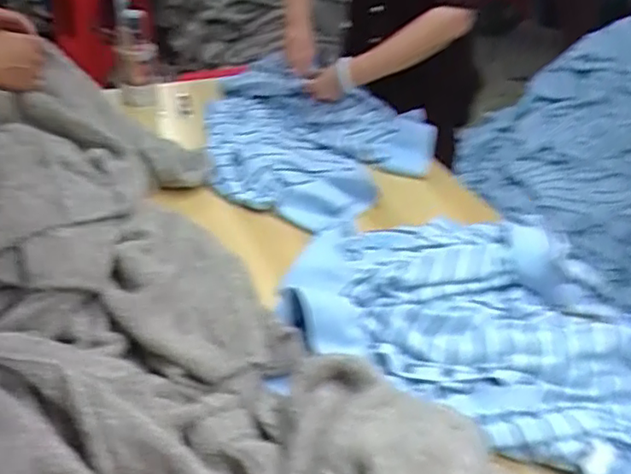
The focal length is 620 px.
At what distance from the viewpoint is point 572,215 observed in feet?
6.030

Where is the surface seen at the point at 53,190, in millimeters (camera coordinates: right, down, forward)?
(-328, -58, 771)

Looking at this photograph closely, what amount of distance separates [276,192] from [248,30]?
1606 mm

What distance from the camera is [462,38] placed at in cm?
116.0

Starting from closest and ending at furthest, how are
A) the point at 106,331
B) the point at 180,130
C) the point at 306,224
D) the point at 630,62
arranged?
the point at 106,331, the point at 306,224, the point at 180,130, the point at 630,62

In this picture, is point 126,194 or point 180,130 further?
point 180,130

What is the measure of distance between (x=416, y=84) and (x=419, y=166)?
0.158 meters

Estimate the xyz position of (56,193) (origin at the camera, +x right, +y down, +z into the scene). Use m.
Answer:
(-0.323, -0.054, 0.769)

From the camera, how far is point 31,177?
2.537ft

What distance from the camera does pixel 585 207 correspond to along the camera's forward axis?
183.7 cm

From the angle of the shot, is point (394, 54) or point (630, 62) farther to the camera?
point (630, 62)

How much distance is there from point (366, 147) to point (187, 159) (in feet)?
1.151

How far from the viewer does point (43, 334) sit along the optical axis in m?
0.710

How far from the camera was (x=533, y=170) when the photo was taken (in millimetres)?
1937

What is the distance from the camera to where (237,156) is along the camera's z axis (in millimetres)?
1133

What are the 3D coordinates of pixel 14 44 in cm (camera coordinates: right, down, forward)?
(-42.0, -26.8, 85.8)

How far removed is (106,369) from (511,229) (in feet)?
1.888

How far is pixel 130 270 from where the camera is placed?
0.753 metres

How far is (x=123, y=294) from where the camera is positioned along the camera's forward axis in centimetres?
74.0

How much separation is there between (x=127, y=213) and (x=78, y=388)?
25.8cm

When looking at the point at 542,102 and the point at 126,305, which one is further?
the point at 542,102

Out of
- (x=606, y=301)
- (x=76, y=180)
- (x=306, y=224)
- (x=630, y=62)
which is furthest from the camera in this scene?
(x=630, y=62)

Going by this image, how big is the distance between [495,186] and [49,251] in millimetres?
1620
